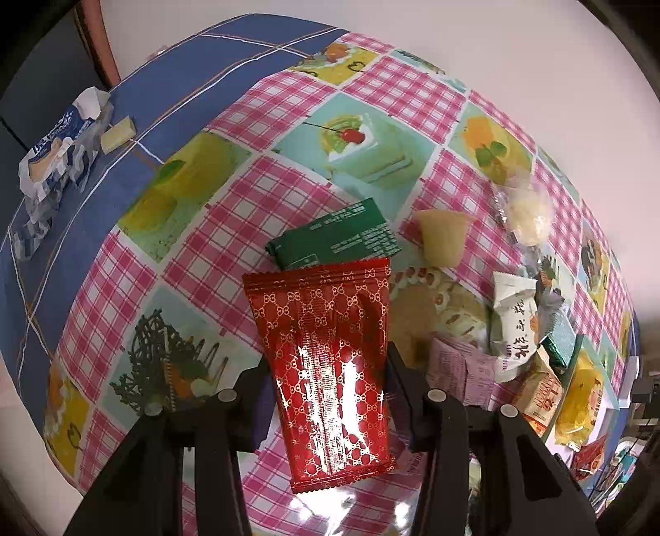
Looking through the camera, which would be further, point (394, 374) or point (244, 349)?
point (244, 349)

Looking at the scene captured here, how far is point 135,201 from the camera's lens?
155 millimetres

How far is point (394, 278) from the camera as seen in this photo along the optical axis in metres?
0.173

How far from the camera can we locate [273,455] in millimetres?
136

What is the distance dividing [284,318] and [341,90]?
0.245 metres

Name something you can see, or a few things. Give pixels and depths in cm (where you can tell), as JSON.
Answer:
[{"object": "pink checked tablecloth", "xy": [255, 120], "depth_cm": 18.6}, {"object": "blue cloth", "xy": [197, 78]}]

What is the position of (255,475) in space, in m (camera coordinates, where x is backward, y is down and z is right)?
(-0.130, 0.130, -0.049)

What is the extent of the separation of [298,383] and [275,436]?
2.89 inches

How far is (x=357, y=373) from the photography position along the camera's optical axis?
10.2cm

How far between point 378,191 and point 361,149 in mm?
43

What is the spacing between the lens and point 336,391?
10.1cm

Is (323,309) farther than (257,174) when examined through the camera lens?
No

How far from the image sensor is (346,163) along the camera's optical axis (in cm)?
18.7

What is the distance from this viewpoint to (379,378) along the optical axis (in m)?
0.104

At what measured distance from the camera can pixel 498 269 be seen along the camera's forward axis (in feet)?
0.622

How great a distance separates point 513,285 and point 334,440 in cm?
18.1

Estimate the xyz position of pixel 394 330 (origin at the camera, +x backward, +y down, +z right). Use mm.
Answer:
(-166, 32, 44)

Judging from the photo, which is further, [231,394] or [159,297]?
[159,297]
